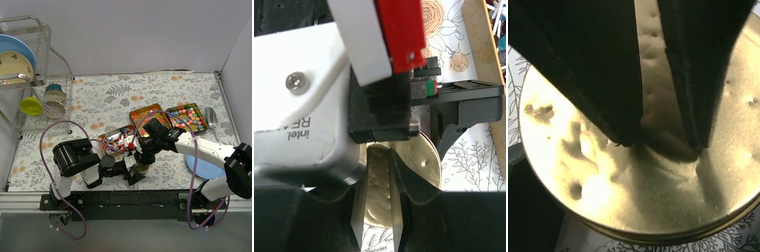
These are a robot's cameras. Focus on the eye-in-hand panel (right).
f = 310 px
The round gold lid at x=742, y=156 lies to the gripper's right.
